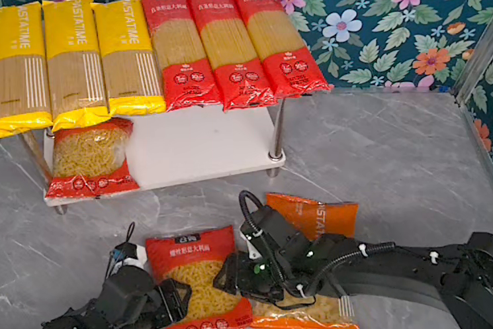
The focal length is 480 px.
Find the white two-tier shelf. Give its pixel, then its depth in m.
(169, 149), 1.024 m
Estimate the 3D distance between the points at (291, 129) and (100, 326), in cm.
65.9
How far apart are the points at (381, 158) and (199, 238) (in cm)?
47.0
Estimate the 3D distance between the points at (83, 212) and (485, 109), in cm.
98.2
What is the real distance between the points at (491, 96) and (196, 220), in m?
0.77
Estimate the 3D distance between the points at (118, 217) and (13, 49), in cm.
40.6
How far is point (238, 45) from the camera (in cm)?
77.9
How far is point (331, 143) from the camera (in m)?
1.13
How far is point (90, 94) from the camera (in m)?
0.71
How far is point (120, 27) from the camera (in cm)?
82.1
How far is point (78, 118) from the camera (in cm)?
69.9
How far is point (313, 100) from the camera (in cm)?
121.3
